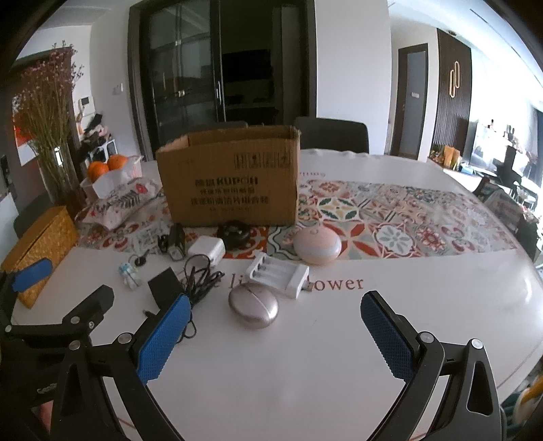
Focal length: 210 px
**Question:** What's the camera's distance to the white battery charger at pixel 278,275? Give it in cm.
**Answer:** ~27 cm

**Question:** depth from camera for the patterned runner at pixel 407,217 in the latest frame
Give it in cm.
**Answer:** ~39 cm

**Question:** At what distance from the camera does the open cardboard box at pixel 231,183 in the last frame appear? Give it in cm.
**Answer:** ~31 cm

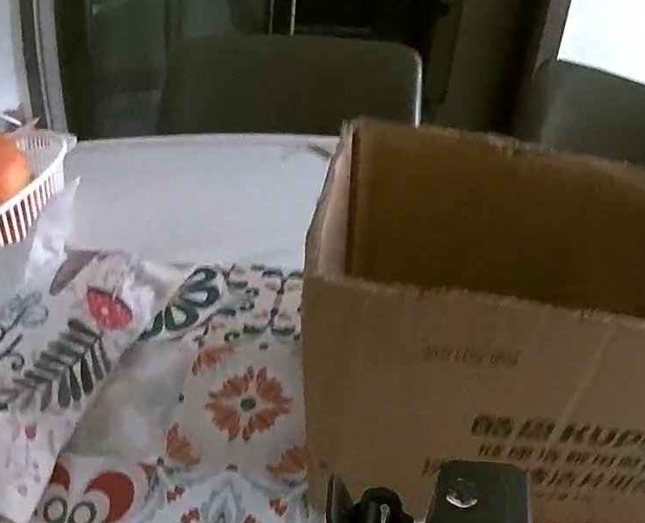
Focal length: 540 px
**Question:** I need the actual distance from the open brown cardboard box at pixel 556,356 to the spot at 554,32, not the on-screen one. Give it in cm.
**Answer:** ~139 cm

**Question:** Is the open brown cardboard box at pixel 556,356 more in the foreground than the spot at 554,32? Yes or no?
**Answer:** yes

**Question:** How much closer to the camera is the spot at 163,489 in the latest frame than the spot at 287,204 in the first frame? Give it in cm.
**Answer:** 6 cm

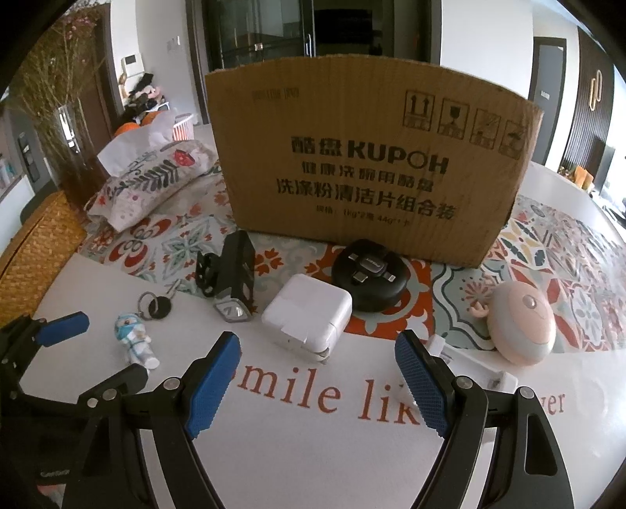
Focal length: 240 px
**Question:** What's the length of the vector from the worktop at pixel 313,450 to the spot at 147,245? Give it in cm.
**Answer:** ~26 cm

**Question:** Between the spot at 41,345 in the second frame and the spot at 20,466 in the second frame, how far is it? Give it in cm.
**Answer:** ~7 cm

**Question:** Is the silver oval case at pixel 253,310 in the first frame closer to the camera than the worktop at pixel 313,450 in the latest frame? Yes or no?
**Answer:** no

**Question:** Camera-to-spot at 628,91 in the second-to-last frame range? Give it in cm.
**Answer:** ~76 cm

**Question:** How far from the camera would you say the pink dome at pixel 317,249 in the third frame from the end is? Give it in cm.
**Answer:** ~28 cm

